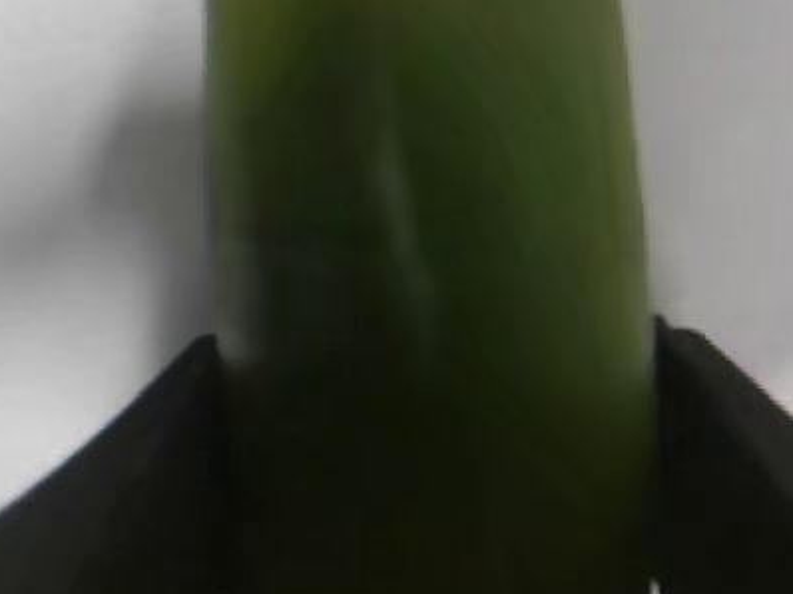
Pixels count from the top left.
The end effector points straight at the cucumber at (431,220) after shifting 0.002 m to the left and 0.036 m up.
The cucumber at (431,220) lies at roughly 0.086 m from the camera.
